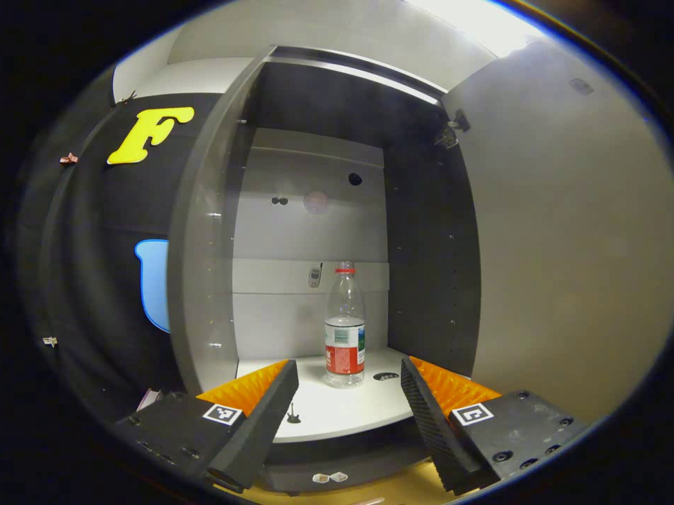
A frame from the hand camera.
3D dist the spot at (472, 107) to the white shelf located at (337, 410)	0.569 m.
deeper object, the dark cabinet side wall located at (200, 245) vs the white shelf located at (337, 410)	The white shelf.
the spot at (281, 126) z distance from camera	0.476 m.
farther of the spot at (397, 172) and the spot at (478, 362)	The spot at (397, 172).
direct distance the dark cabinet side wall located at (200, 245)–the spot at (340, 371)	0.279 m.
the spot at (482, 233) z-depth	0.274 m.
